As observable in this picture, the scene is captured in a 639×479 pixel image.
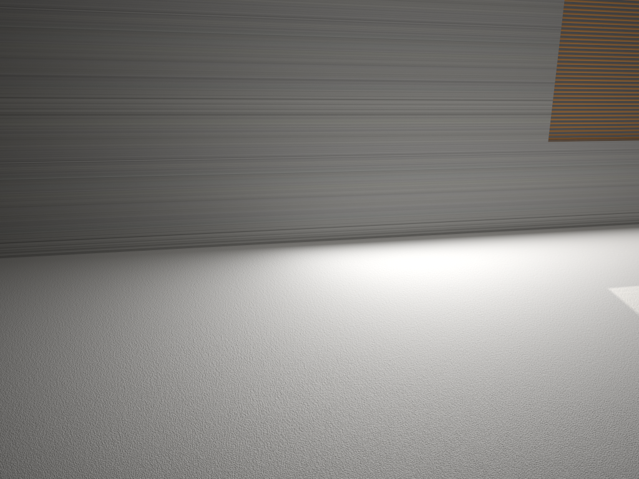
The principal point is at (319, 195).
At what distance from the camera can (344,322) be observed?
2.60m

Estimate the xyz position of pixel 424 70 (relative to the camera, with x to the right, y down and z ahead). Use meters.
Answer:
(0.70, -0.83, 3.67)

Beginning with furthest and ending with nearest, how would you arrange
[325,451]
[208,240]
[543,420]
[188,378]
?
1. [208,240]
2. [188,378]
3. [543,420]
4. [325,451]

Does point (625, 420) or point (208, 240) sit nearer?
point (625, 420)

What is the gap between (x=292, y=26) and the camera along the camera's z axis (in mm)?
3419

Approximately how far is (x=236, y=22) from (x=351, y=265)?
1626 mm

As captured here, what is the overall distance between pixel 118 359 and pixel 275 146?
5.69 ft

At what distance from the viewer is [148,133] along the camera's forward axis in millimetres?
3376

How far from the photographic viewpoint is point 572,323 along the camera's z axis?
2.64 meters

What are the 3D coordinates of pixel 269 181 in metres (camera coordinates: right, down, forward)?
(-0.33, -0.09, 3.62)

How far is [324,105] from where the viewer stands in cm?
358

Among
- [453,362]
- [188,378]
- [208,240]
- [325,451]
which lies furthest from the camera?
[208,240]

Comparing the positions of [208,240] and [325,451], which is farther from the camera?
[208,240]

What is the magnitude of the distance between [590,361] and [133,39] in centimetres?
290

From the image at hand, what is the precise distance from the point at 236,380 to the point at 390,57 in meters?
2.33

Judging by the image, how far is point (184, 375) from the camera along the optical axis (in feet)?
7.02

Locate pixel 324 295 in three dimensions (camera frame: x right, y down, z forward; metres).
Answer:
(0.02, 0.53, 2.91)

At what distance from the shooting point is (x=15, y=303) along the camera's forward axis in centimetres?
274

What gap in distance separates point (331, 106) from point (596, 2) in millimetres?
2077

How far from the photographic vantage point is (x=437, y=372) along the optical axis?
2.20 meters

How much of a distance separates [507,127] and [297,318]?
2194mm

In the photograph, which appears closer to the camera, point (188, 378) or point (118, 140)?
point (188, 378)

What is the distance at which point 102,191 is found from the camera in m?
3.39
